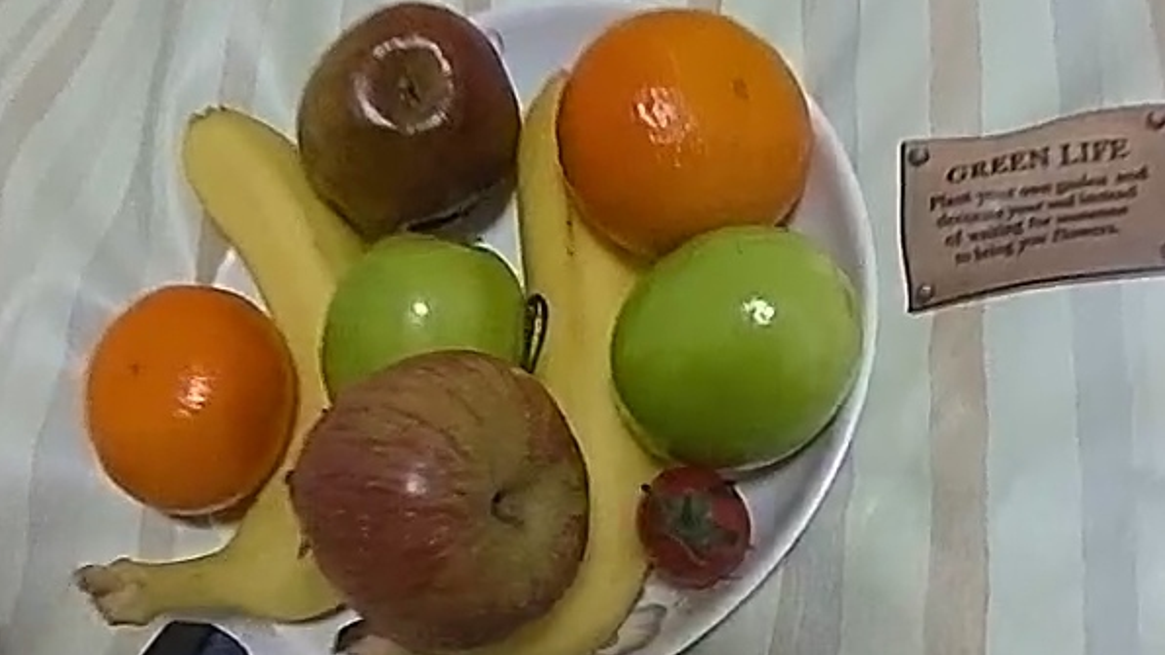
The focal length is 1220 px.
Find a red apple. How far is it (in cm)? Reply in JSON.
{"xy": [444, 487], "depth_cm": 23.0}
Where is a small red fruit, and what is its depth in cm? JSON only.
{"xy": [694, 523], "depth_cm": 27.1}
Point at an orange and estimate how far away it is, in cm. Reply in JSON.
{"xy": [683, 118], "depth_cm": 28.6}
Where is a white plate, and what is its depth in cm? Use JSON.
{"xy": [542, 38], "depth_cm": 35.8}
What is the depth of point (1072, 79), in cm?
31.1
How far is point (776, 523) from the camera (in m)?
0.281
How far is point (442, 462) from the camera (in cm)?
23.1
